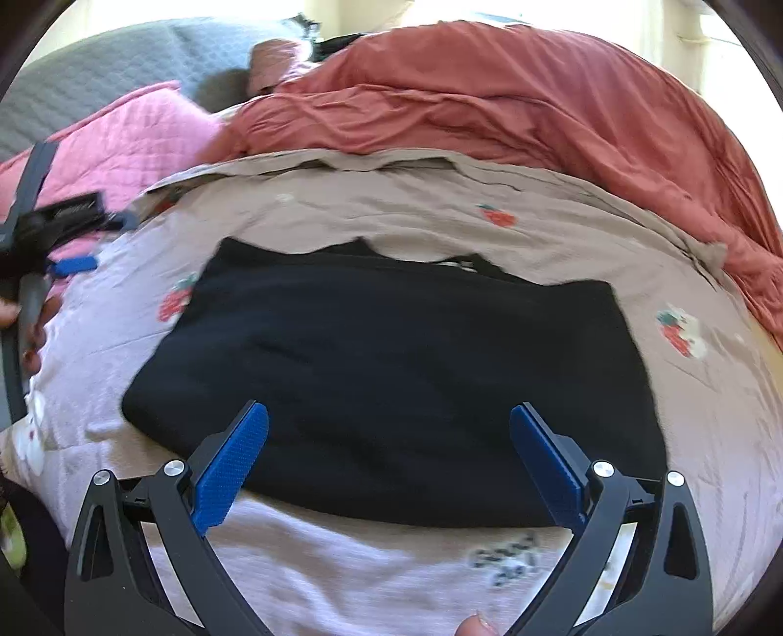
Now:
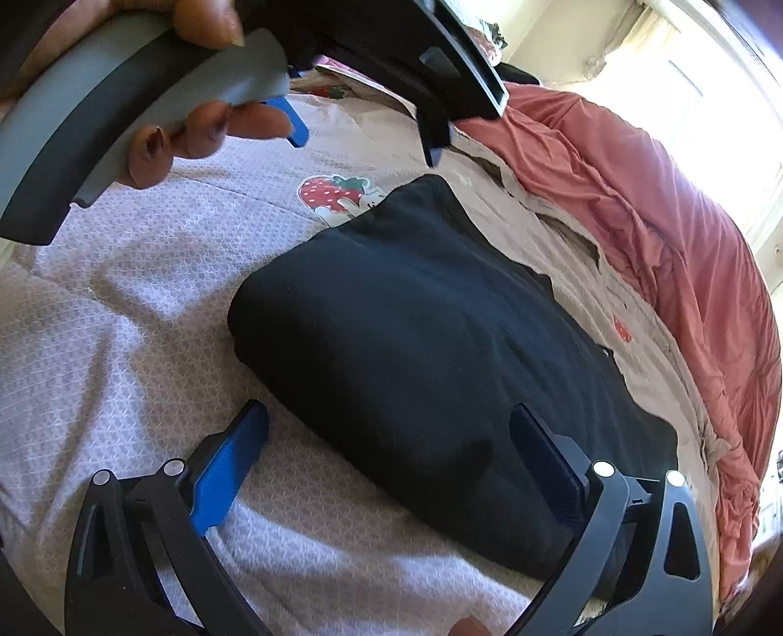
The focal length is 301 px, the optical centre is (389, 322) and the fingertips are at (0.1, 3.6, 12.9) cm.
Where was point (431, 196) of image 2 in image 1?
[225, 259]
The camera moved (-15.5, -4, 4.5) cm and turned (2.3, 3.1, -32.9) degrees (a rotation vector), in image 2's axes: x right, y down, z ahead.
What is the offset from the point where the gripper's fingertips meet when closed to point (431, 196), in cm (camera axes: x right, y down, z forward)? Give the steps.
Same point in image 1: (225, 259)
Lens distortion: too large to triangulate
Depth by eye ≈ 21.7 cm
Right of the camera ≈ 3.3 cm
Down from the camera ≈ -9.7 cm
Offset = (right, down, depth) - fingertips = (3.3, -9.7, 21.7) - (0.1, 3.6, 12.9) = (3.2, -13.3, 8.8) cm
Would closing now pinch that exact spot? no
